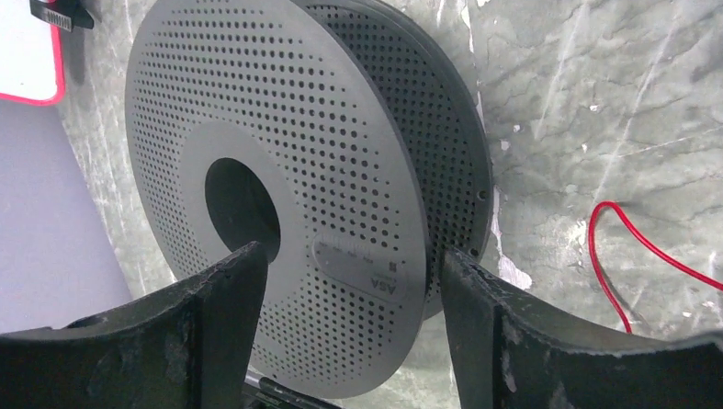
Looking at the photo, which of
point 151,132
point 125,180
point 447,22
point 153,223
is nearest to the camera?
point 447,22

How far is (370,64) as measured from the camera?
0.18m

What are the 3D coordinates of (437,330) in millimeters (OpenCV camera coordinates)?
(44, 72, 225)

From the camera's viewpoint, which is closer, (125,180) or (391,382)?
(391,382)

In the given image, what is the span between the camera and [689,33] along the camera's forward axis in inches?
4.81

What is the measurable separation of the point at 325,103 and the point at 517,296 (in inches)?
3.33

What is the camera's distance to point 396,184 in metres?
0.13

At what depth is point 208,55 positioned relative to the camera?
0.527ft

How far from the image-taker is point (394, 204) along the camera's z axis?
5.16 inches

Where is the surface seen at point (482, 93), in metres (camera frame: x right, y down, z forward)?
(0.051, -0.047, 0.167)

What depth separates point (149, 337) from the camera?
2.79 inches

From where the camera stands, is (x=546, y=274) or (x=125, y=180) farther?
(x=125, y=180)

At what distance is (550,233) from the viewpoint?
169 millimetres

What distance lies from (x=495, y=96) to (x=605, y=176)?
0.05 metres

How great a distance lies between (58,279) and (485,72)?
1.805 ft

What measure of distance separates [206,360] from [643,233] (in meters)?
0.16

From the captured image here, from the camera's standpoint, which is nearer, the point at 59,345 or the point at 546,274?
the point at 59,345

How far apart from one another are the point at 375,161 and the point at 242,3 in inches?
2.96

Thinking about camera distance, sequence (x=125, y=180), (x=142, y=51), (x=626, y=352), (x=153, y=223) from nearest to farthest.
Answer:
(x=626, y=352) → (x=142, y=51) → (x=153, y=223) → (x=125, y=180)

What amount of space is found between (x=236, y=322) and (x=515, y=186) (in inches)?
4.92

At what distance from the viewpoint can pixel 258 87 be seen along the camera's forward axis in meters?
0.15

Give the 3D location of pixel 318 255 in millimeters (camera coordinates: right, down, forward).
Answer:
(-18, 21, 162)

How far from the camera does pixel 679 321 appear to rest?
14.9 cm
